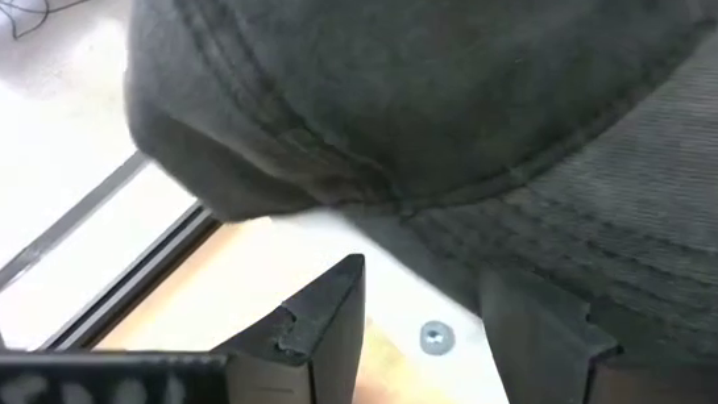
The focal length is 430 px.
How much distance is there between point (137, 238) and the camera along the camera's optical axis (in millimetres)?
1312

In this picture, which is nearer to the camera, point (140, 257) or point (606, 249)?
point (606, 249)

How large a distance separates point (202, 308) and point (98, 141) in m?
1.516

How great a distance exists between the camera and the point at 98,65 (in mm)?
1750

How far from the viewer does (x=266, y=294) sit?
30.7 cm

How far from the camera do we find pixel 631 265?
8.6 cm

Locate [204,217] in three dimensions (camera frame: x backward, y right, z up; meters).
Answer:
(-0.330, -0.117, -0.012)

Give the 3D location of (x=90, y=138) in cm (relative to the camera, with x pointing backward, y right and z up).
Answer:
(-157.2, -96.6, 22.8)

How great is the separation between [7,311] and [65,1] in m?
1.457

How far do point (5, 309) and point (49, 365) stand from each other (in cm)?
169.3

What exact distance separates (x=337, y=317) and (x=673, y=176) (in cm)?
7.4

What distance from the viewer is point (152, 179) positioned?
140.2 centimetres

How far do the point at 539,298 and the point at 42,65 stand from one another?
2.308 meters

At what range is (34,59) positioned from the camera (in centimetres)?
187.2

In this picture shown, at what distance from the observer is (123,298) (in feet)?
1.061

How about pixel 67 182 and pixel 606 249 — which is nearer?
pixel 606 249

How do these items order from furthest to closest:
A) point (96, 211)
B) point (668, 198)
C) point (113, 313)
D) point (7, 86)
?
point (7, 86) > point (96, 211) > point (113, 313) > point (668, 198)

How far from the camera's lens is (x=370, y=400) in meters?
0.260

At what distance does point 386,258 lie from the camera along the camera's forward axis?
13.2cm

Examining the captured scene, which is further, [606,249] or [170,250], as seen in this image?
[170,250]

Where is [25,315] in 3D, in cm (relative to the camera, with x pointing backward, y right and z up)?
(-130.6, -98.5, -33.5)

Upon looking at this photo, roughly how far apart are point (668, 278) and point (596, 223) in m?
0.018

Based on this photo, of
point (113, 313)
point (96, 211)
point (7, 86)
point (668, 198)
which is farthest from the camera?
point (7, 86)
